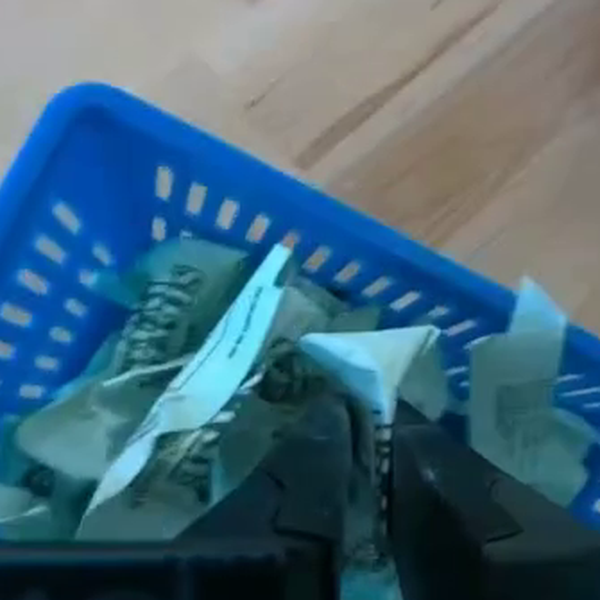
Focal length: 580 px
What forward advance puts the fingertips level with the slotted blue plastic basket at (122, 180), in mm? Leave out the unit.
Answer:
18
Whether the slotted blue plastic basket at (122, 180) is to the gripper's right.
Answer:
No
